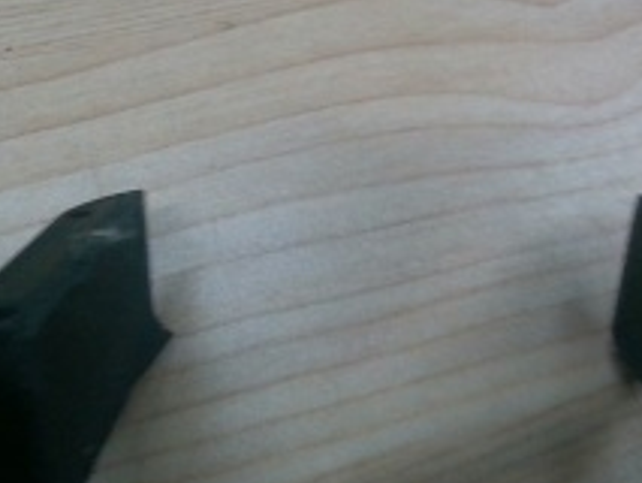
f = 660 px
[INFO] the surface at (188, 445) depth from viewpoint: 12.4 cm.
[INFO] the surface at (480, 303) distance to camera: 13.5 cm.
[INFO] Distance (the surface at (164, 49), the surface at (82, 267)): 8.8 cm.
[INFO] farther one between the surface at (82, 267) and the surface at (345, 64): The surface at (345, 64).
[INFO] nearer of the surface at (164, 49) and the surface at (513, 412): The surface at (513, 412).
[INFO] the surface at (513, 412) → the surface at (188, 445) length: 6.3 cm.
